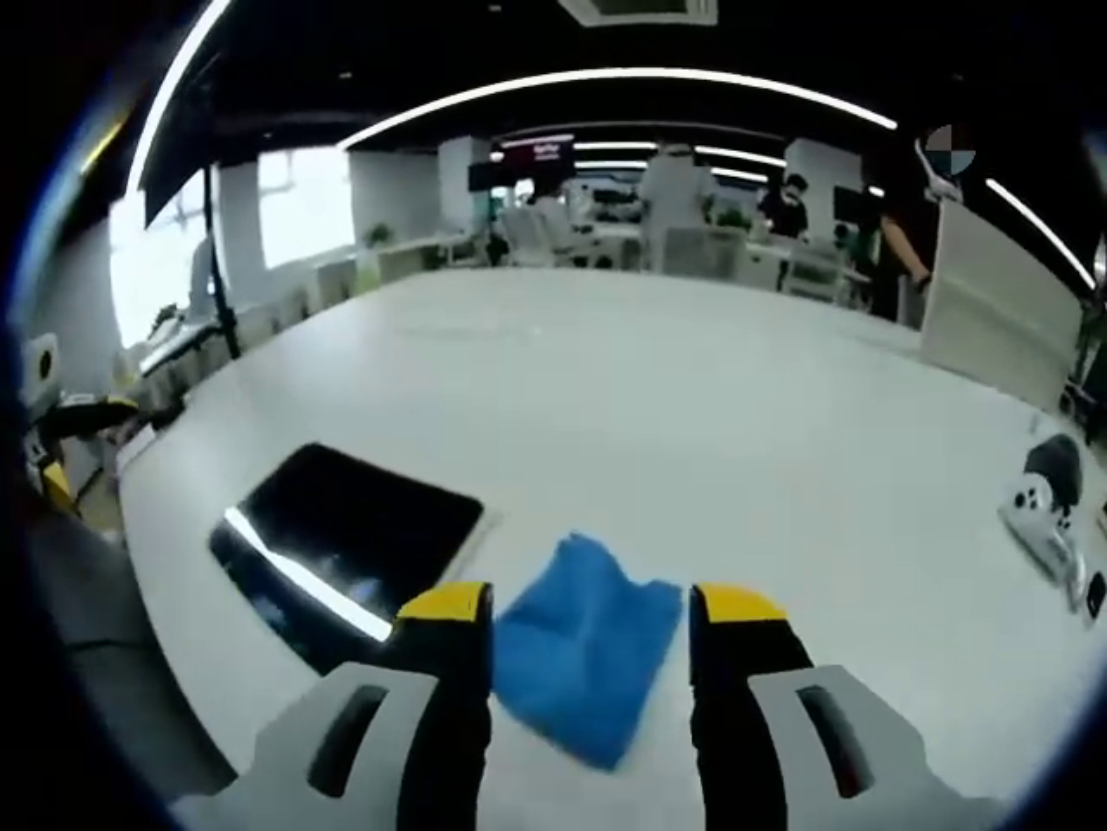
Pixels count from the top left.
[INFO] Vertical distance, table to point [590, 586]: 0.9 in.
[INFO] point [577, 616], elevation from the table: 0.7 in.
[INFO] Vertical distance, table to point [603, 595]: 0.8 in.
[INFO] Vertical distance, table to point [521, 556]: 0.0 in.
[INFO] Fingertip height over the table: 2.5 in.
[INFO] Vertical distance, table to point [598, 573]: 1.0 in.
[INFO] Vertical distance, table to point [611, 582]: 0.9 in.
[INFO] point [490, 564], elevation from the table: 0.0 in.
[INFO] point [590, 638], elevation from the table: 0.6 in.
